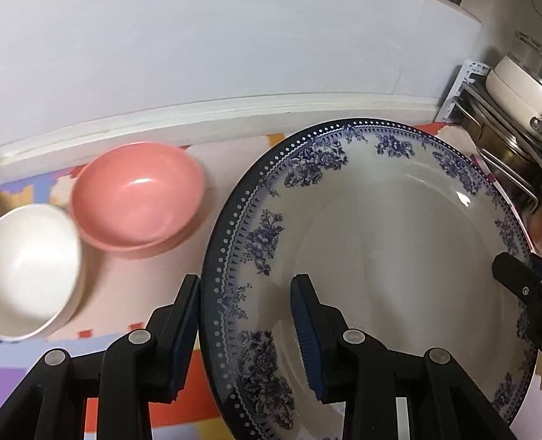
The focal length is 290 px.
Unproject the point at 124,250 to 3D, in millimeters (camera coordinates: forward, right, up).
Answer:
(206, -113, -25)

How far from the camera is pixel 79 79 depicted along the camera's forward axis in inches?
9.15

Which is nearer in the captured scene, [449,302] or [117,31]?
[449,302]

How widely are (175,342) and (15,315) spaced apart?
0.241 m

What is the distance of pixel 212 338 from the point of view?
103mm

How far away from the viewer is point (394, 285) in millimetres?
138

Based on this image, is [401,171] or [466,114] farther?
[466,114]

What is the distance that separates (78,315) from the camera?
0.212 meters

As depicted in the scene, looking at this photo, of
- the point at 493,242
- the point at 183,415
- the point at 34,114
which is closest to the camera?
the point at 493,242

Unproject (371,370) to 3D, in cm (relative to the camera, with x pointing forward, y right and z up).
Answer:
(6.4, 2.6, -3.8)

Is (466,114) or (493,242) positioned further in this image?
(466,114)

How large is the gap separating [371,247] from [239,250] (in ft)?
0.226

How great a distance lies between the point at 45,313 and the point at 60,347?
0.126 ft

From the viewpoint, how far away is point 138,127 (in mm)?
306

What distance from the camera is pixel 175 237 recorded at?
0.234 meters

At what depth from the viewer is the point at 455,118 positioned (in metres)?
0.455

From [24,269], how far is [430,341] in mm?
333

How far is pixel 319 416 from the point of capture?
0.099 meters

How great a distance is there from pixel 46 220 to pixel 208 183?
180 millimetres

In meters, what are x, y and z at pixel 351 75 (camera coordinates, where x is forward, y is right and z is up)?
(0.368, 0.118, 0.202)

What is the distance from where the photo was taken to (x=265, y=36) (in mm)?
280

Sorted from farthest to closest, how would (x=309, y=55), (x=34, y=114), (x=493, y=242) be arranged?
(x=309, y=55) → (x=34, y=114) → (x=493, y=242)

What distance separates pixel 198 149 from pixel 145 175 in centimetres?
8.2
